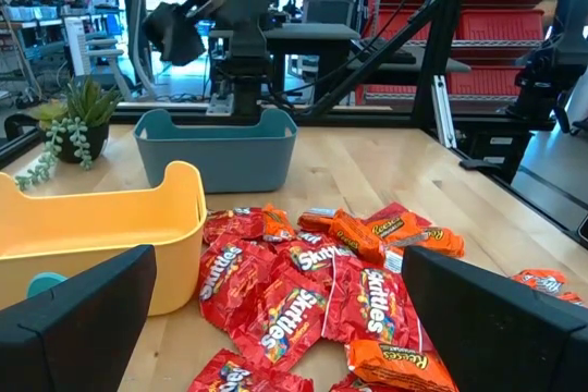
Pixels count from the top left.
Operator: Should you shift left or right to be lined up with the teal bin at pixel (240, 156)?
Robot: left
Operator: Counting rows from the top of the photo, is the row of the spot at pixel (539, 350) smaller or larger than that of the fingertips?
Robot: larger
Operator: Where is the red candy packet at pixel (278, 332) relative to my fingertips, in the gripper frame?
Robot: right by 7 millimetres, down by 121 millimetres and forward by 109 millimetres
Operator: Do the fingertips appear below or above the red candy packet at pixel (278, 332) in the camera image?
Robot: above
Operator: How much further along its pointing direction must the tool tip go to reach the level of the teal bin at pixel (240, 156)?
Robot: 321 millimetres
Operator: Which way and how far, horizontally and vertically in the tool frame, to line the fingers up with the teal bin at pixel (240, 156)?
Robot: left by 28 millimetres and down by 40 millimetres
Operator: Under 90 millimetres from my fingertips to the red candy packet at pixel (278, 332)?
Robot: no
